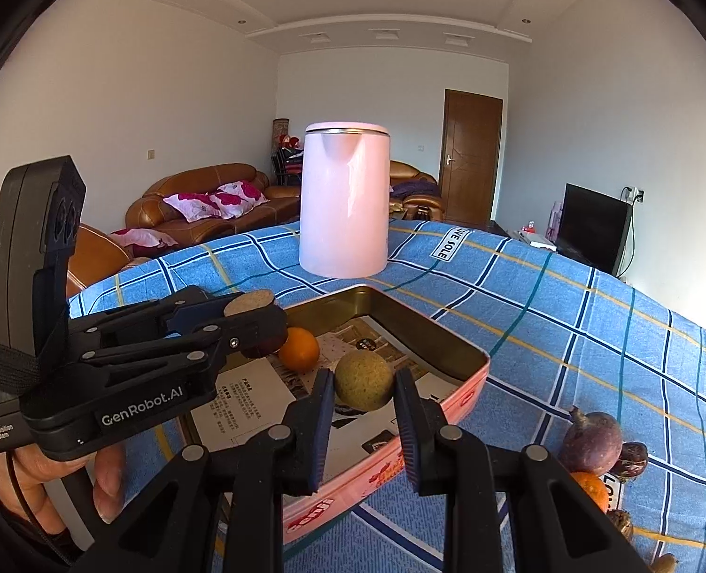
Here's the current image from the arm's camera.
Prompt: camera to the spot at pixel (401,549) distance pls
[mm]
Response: In this image, the depth of the spot at pixel (401,549) is roughly 103 millimetres.

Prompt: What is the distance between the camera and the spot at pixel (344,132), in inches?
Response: Relative to the camera, the spot at pixel (344,132) sits at a depth of 12.7 inches.

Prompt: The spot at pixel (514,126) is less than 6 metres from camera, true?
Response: yes

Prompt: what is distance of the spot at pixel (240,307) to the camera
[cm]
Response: The estimated depth of the spot at pixel (240,307) from the camera is 16.4 centimetres.

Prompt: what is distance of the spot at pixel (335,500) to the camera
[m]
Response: The distance between the lens and the spot at pixel (335,500) is 0.111 metres.

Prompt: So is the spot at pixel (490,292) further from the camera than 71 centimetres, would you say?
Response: no

